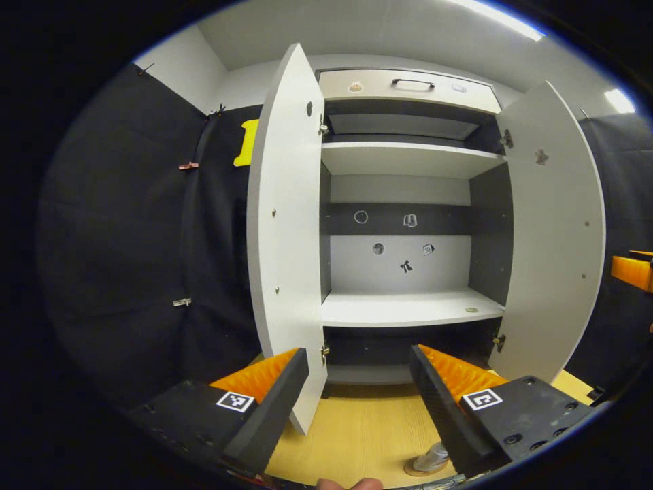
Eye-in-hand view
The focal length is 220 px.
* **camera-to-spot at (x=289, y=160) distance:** 0.292 m
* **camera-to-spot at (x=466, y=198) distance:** 0.653 m
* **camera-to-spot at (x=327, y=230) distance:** 0.674 m
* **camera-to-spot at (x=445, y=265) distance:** 0.682 m
